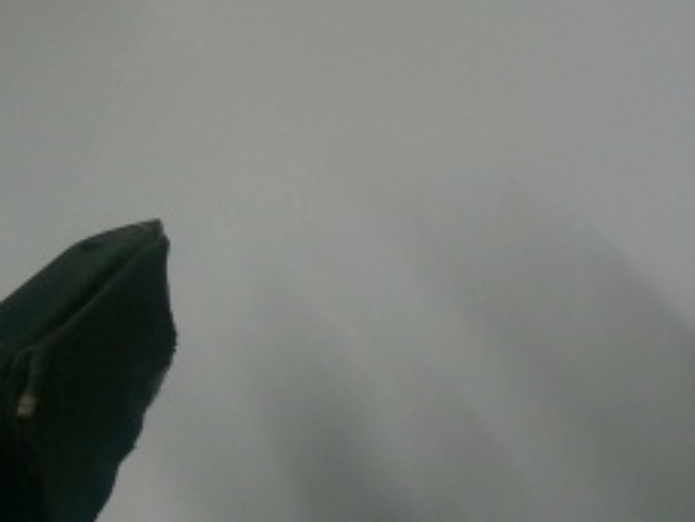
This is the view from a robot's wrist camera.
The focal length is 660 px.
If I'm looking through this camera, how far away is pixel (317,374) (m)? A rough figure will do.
Around 0.16 m.

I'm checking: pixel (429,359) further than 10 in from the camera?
No.

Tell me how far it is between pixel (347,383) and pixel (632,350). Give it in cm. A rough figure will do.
Around 7 cm.

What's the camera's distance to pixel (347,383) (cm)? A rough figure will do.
Around 16 cm.

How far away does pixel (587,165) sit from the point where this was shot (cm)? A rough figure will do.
Around 19 cm.

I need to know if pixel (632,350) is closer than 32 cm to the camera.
Yes.

